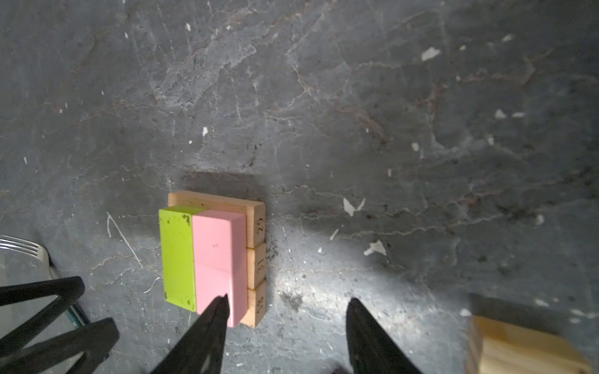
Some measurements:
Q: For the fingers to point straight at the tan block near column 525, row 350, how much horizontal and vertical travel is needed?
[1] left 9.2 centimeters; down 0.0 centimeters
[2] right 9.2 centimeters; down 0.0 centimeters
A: 2
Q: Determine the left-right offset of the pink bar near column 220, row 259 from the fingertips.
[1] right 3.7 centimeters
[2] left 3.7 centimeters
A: 2
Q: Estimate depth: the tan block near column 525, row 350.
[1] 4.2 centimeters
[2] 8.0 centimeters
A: 2
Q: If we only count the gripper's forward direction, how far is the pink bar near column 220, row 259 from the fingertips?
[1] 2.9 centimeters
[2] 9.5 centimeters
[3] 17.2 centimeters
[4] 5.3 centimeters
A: 1
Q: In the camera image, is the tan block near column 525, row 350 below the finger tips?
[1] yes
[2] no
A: 1
